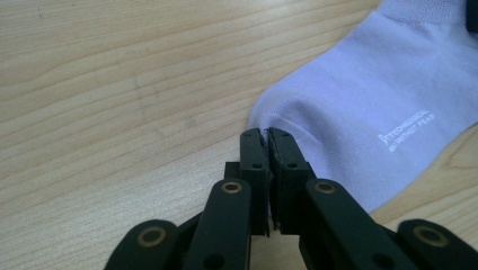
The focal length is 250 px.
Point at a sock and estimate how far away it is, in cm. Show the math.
Location: (373, 106)
Edge pixels: (339, 41), (431, 162)
Apparent span = √((431 - 339)² + (162 - 41)²) = 152 px
Physical span ≈ 8.3 cm
Depth = focal length · physical span / apparent span = 250 · 8.3 / 152 = 13.7 cm
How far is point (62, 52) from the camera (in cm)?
13.5
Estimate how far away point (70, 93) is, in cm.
12.5
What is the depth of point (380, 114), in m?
0.131
